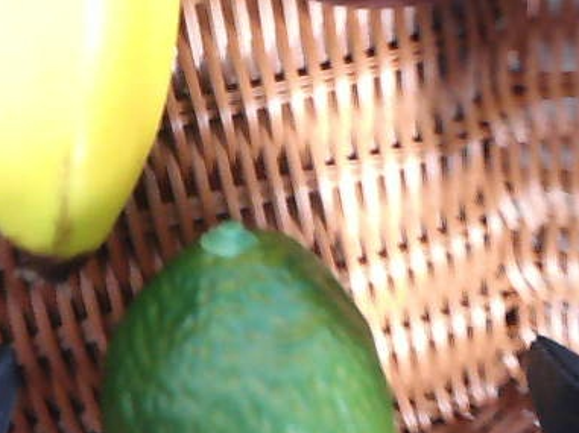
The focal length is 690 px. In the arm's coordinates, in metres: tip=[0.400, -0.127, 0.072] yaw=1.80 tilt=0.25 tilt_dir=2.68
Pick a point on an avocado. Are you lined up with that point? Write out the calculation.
Avocado: pixel (251, 403)
Where the gripper would land: (281, 359)
Gap right in the picture ≈ -0.007 m
Gap up in the picture ≈ 0.000 m
Picture right, in the arm's axes = (cos(yaw), sin(yaw)) = (cos(1.80), sin(1.80)) = (-0.227, 0.974)
Picture up, in the arm's axes = (-sin(yaw), cos(yaw)) = (-0.974, -0.227)
Move = gap right × picture right + gap up × picture up = -0.007 × (-0.227, 0.974) + 0.000 × (-0.974, -0.227) = (0.002, -0.007) m
Goal = tip + move = (0.400, -0.127) + (0.002, -0.007) = (0.402, -0.134) m
Distance to move = √(0.002² + (-0.007)²) = 0.007 m
Lined up (within 0.02 m)? 0.007 < 0.02, so yes
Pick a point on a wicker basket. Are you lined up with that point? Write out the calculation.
Wicker basket: pixel (417, 224)
Where the gripper would land: (281, 359)
Gap right in the picture ≈ 0.040 m
Gap up in the picture ≈ 0.015 m
Picture right, in the arm's axes = (cos(yaw), sin(yaw)) = (cos(1.80), sin(1.80)) = (-0.227, 0.974)
Picture up, in the arm's axes = (-sin(yaw), cos(yaw)) = (-0.974, -0.227)
Move = gap right × picture right + gap up × picture up = 0.040 × (-0.227, 0.974) + 0.015 × (-0.974, -0.227) = (-0.024, 0.036) m
Goal = tip + move = (0.400, -0.127) + (-0.024, 0.036) = (0.376, -0.091) m
Distance to move = √((-0.024)² + 0.036²) = 0.043 m
Lined up (within 0.02 m)? 0.043 ≥ 0.02, so no
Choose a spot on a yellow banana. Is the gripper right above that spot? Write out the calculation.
Yellow banana: pixel (47, 25)
Where the gripper would land: (281, 359)
Gap right in the picture ≈ -0.036 m
Gap up in the picture ≈ 0.058 m
Picture right, in the arm's axes = (cos(yaw), sin(yaw)) = (cos(1.80), sin(1.80)) = (-0.227, 0.974)
Picture up, in the arm's axes = (-sin(yaw), cos(yaw)) = (-0.974, -0.227)
Move = gap right × picture right + gap up × picture up = -0.036 × (-0.227, 0.974) + 0.058 × (-0.974, -0.227) = (-0.048, -0.048) m
Goal = tip + move = (0.400, -0.127) + (-0.048, -0.048) = (0.352, -0.175) m
Distance to move = √((-0.048)² + (-0.048)²) = 0.068 m
Lined up (within 0.02 m)? 0.068 ≥ 0.02, so no
